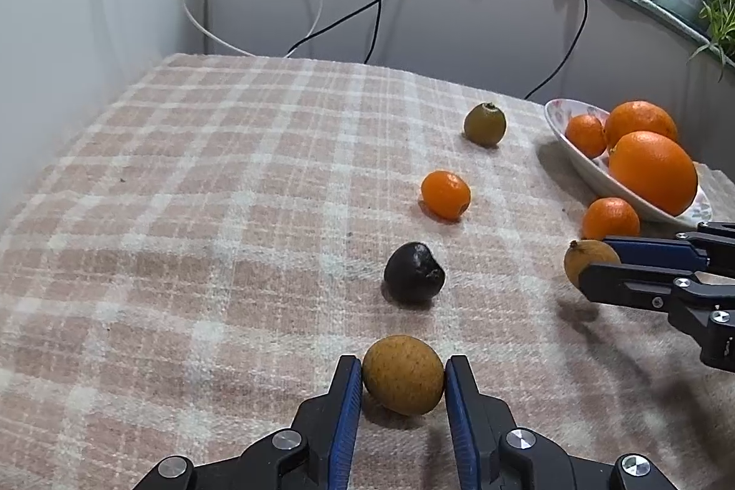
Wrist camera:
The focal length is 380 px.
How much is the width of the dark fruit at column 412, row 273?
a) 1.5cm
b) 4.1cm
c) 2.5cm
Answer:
c
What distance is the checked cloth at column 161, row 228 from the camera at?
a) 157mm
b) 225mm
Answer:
a
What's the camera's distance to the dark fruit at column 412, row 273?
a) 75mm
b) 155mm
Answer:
b
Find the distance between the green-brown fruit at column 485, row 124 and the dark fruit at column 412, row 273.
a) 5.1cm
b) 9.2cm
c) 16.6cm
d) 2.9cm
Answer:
c
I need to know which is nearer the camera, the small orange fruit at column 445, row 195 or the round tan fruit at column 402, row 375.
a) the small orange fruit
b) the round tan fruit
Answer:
b
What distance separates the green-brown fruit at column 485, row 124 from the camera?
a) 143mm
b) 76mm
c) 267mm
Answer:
c
